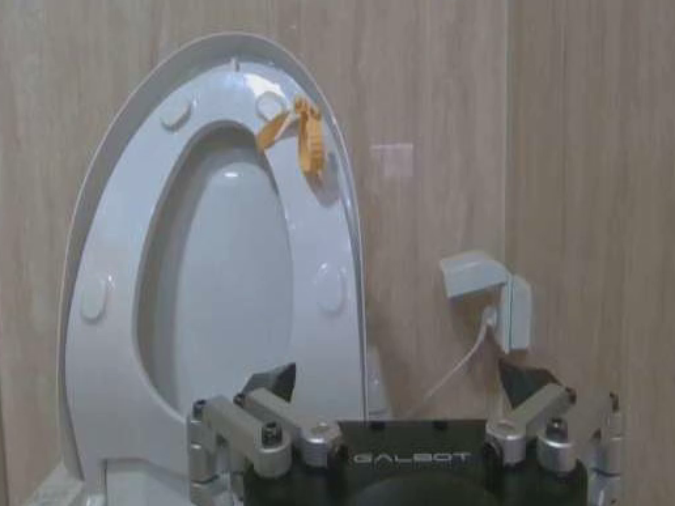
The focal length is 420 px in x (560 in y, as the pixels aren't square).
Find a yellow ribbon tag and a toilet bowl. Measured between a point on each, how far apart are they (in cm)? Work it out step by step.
Yellow ribbon tag: at (305, 114), depth ≈ 55.1 cm
Toilet bowl: at (215, 258), depth ≈ 60.0 cm
Difference across the image ≈ 19.8 cm
Depth difference = 60.0 − 55.1 = 4.9 cm
Distance = √(difference across the image² + depth difference²) = √(19.8² + 4.9²) = 20.4 cm
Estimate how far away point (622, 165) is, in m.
0.49
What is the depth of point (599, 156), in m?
0.54
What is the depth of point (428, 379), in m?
0.91
